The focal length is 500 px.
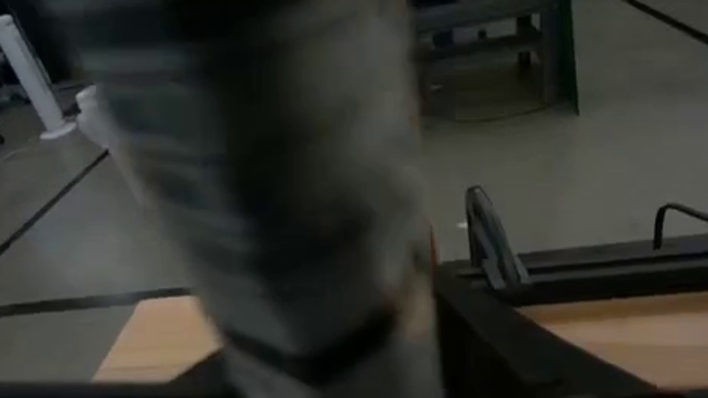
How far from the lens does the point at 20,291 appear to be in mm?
2133

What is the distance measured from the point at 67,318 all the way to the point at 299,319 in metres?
2.211

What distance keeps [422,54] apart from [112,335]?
2.111 metres

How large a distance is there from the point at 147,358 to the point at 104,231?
7.815 feet

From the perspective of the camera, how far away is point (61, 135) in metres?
3.900

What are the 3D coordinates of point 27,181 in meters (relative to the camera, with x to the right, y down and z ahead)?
(-2.184, -0.114, 3.242)

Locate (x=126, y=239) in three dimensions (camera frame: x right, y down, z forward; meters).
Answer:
(-1.094, 0.193, 2.357)

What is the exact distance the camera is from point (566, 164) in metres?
2.072

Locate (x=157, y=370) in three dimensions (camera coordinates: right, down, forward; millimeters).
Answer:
(-134, 117, 335)

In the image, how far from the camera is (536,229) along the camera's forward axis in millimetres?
1766

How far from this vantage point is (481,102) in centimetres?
273.0

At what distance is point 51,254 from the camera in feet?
7.755

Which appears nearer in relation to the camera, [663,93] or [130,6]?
[130,6]

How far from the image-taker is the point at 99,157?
3331mm

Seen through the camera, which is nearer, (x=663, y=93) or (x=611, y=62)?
(x=663, y=93)

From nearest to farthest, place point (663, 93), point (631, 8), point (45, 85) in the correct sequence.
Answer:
point (663, 93) → point (631, 8) → point (45, 85)

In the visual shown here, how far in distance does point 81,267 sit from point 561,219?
2023mm

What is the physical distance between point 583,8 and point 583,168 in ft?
7.665

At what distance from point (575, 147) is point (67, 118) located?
389.5 centimetres

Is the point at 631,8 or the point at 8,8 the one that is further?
the point at 8,8

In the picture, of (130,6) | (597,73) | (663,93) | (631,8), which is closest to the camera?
(130,6)

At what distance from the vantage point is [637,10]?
3.522m

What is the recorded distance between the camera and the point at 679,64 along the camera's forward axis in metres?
2.654
